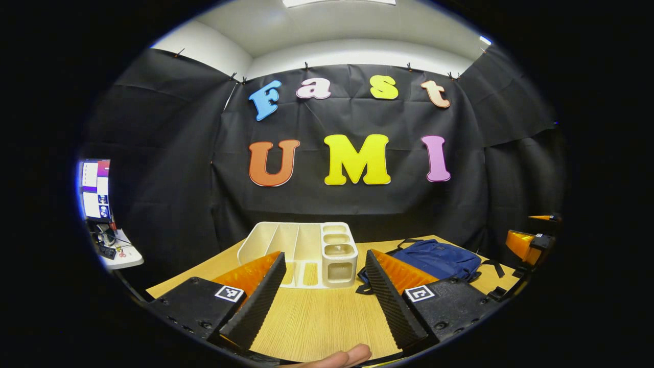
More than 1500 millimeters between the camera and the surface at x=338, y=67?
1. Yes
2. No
2
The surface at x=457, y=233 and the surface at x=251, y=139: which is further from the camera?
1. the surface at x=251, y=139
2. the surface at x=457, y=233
1
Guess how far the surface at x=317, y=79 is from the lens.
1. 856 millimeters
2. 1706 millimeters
1
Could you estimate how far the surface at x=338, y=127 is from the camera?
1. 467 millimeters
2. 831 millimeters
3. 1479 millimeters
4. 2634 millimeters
2
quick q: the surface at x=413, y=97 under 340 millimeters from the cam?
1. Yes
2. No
2
